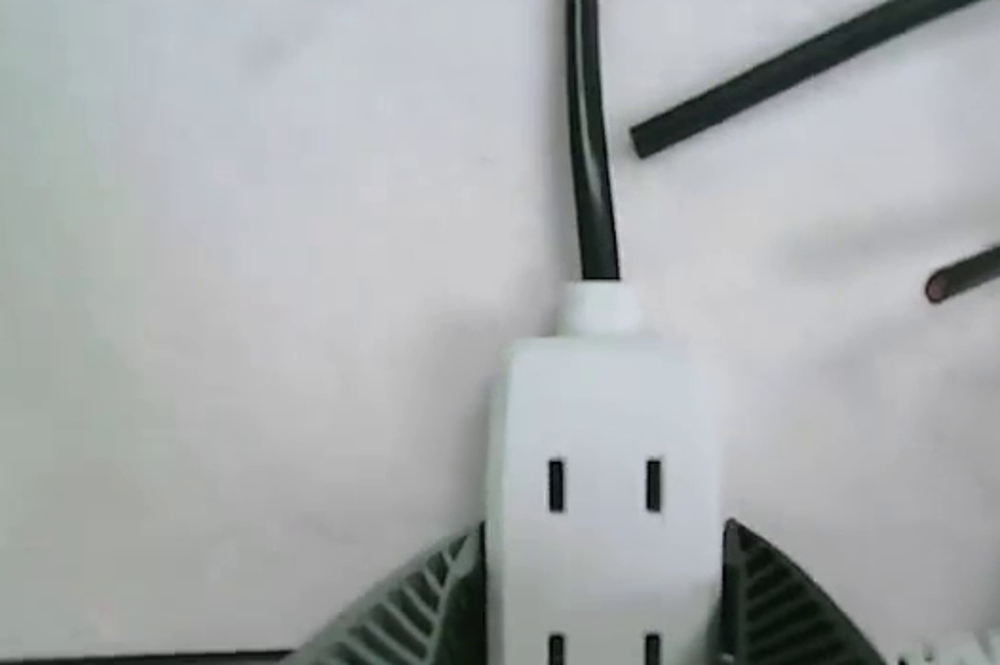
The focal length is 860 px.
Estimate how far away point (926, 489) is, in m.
0.124
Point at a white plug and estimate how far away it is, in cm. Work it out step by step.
Pixel: (605, 466)
Opposite edges: (487, 498), (719, 498)
Apparent span = 719 − 487 = 232 px
True span ≈ 2.9 cm
Distance from the camera = focal length × true span ÷ apparent span = 860 × 2.9 ÷ 232 = 10.8 cm
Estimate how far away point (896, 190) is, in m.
0.118
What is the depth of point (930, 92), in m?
0.116
